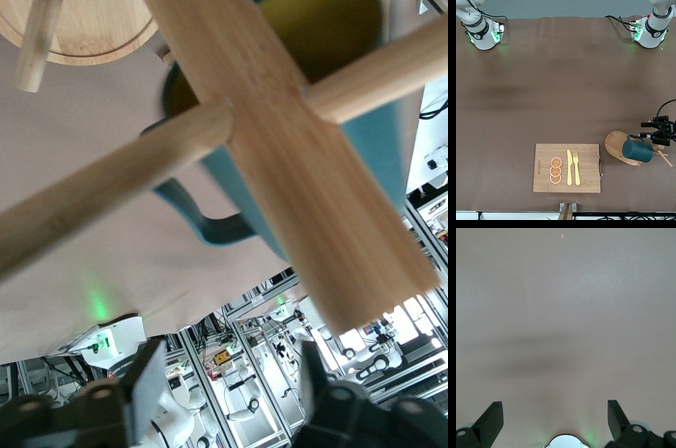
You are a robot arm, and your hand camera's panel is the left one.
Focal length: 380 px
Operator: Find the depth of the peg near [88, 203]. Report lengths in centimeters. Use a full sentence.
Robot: From the viewpoint of this photo, the peg near [88, 203] is 7.0 centimetres away.
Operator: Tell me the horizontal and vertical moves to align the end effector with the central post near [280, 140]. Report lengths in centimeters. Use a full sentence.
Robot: Lining the jaws up with the central post near [280, 140] requires a translation of 1.5 centimetres right and 8.8 centimetres up.
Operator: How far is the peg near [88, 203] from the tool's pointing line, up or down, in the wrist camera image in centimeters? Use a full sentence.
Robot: In tool coordinates, the vertical delta from the gripper's pointing axis to the peg near [88, 203] is 7.5 centimetres up.
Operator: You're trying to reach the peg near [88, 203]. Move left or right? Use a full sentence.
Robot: With respect to the fingers, the peg near [88, 203] is located on the left.
